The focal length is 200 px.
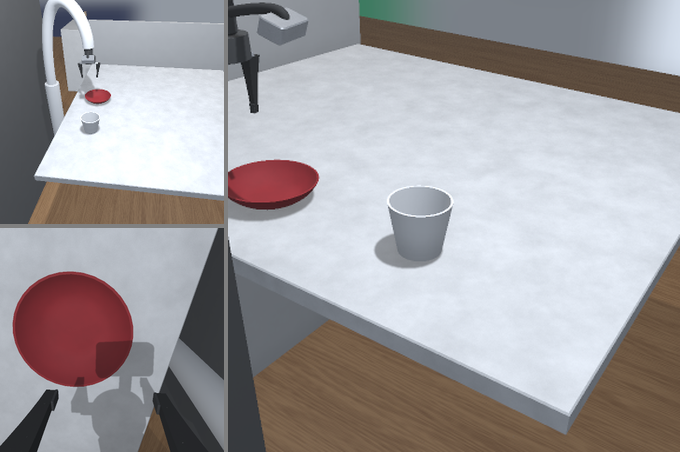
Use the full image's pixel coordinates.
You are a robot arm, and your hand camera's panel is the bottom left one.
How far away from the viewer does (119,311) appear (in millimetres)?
248

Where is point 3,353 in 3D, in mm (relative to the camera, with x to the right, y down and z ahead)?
(-160, 20, 285)

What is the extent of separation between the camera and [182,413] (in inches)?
36.26

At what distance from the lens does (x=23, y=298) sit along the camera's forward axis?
0.23 m

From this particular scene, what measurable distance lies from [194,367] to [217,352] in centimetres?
30.3

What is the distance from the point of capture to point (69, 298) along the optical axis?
25.7 centimetres

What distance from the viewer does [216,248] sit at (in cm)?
92.4

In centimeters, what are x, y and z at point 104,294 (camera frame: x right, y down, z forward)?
(-1.0, -5.5, 24.4)

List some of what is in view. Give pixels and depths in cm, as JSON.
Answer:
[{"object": "bowl", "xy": [73, 329], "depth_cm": 27.2}]

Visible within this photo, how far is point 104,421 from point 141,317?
0.605 feet

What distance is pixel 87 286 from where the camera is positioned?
0.24m

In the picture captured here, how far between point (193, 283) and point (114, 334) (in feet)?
0.40

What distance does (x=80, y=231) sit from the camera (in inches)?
9.28

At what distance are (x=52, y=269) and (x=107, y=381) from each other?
17.7cm

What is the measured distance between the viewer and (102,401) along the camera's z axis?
0.32 meters
